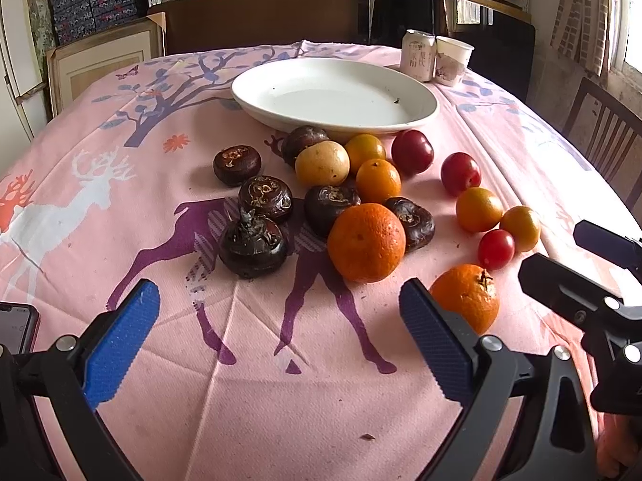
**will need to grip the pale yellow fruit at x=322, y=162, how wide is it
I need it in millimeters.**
~42 millimeters

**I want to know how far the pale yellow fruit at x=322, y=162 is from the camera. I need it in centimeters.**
~21.1 centimeters

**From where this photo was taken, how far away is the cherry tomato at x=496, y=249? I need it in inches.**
~6.2 inches

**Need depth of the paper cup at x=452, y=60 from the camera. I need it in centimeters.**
~40.3 centimeters

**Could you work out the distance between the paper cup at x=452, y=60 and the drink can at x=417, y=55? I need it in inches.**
~2.6 inches

